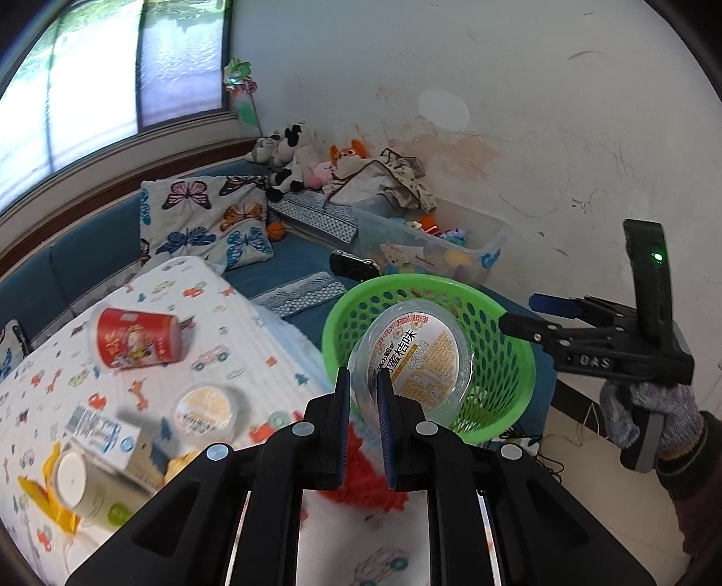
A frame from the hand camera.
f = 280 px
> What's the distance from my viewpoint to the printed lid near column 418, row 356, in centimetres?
The depth is 13.1 centimetres.
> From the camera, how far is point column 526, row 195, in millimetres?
Maybe 702 millimetres.
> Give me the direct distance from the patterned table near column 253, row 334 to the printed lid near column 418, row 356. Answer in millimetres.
I get 255 millimetres.
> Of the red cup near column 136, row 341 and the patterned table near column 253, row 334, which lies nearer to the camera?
Should be the red cup.
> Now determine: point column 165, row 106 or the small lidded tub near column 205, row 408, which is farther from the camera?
Point column 165, row 106 is deeper.
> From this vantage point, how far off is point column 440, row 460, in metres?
Its depth is about 0.061 metres.
